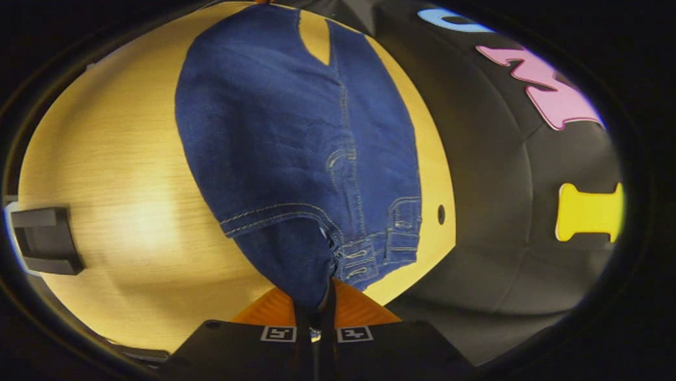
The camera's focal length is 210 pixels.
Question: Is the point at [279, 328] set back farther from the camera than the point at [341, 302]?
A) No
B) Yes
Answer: A

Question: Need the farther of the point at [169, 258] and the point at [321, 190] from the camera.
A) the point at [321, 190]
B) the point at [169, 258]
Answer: A

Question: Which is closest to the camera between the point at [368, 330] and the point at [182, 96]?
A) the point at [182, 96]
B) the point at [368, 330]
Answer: B

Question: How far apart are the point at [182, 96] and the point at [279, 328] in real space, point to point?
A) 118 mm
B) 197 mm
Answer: B

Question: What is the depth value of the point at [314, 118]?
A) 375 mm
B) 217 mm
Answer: B

